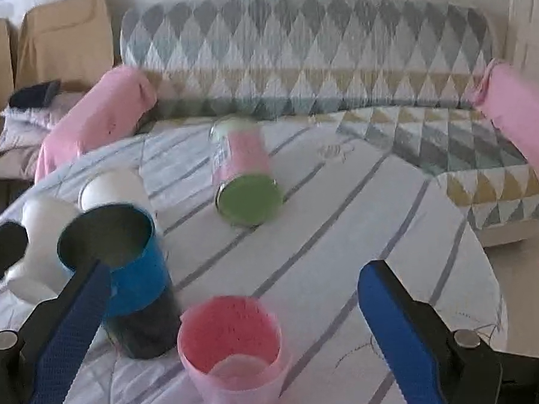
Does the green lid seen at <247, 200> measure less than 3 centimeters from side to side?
No

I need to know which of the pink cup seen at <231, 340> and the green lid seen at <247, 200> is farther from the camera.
The green lid

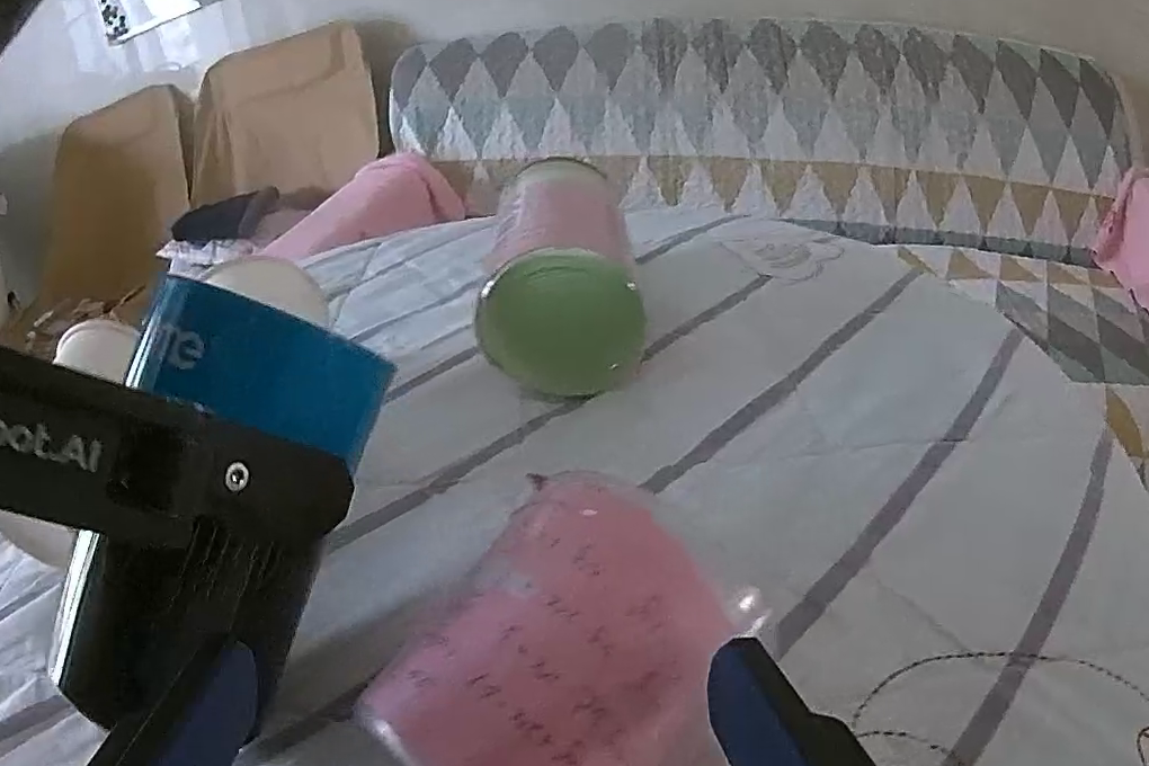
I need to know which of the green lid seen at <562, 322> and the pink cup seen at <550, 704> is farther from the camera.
The green lid

